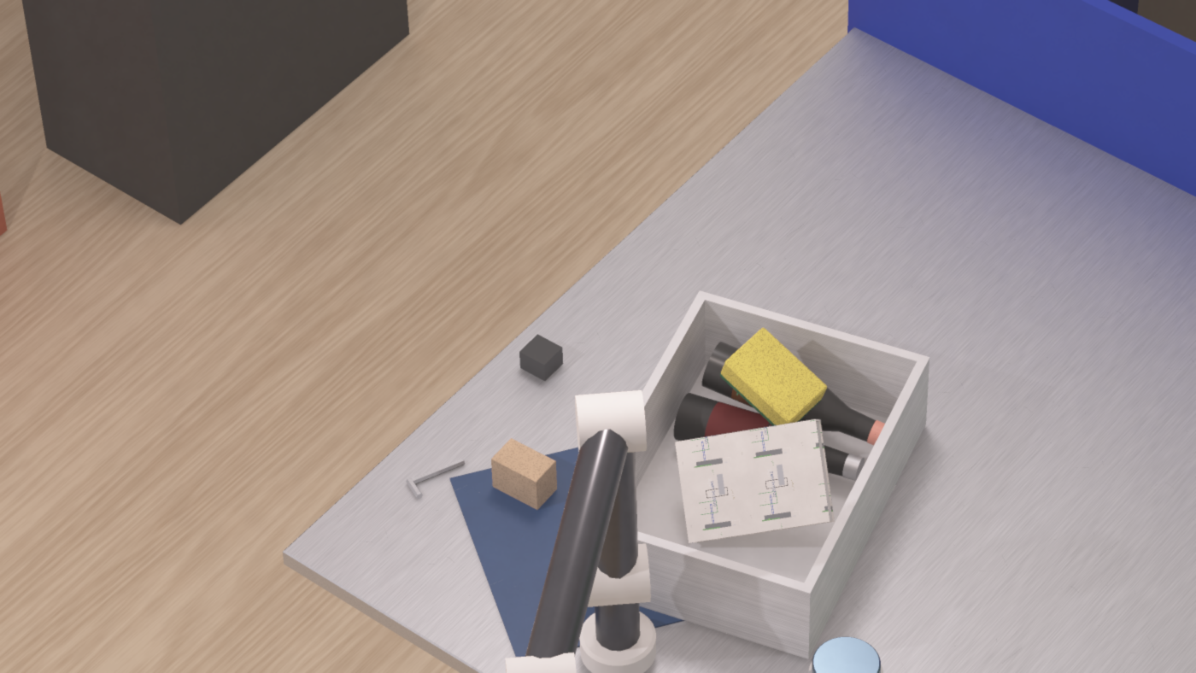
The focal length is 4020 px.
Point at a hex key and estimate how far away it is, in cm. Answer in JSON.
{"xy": [431, 474], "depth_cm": 489.7}
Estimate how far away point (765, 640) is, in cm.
469.8
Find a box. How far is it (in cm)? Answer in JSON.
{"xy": [524, 473], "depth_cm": 483.0}
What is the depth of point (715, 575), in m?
4.651
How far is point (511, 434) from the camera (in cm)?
494.8
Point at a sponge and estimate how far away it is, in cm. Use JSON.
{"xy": [772, 379], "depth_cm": 481.7}
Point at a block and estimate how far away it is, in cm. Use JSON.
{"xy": [541, 357], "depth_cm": 499.6}
